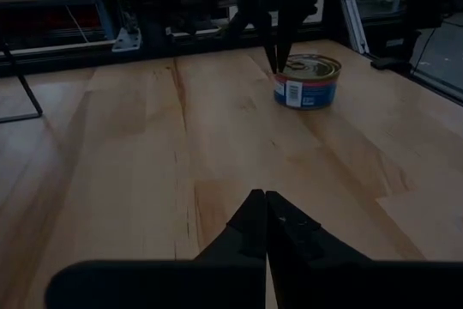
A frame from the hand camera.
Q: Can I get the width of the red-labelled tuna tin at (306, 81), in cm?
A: I'd estimate 7.2 cm.
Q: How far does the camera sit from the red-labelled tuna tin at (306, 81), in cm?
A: Somewhere near 31.8 cm.
